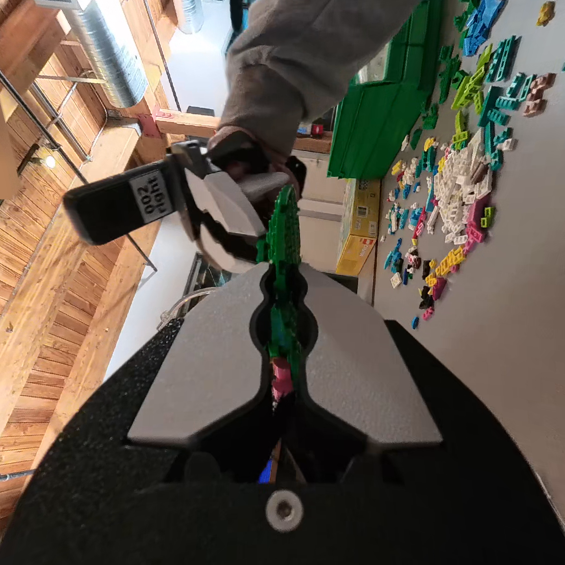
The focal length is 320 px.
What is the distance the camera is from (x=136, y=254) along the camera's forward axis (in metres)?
4.444

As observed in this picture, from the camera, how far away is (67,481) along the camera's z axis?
5.5 cm

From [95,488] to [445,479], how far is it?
62 millimetres

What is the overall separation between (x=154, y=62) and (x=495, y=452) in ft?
17.757

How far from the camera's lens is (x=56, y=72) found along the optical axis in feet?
9.906

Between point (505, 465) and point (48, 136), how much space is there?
309.0cm

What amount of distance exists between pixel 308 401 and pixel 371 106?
0.553 metres

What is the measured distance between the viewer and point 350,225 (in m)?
0.701

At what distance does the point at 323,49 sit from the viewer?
26.1 centimetres

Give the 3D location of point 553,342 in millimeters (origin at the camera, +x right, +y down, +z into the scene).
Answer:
(155, 35, 182)

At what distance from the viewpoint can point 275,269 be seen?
0.117 meters

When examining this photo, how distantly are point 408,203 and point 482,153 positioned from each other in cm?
21.2

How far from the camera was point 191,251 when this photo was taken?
4.590 metres

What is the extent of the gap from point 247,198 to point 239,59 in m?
0.154

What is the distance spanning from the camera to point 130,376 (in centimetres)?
7.6

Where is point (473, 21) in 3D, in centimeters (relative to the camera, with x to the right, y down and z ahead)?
(21.1, -28.8, 35.8)

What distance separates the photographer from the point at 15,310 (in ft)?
9.274

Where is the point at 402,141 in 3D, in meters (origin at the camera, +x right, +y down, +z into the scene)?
(0.223, -0.260, 0.597)
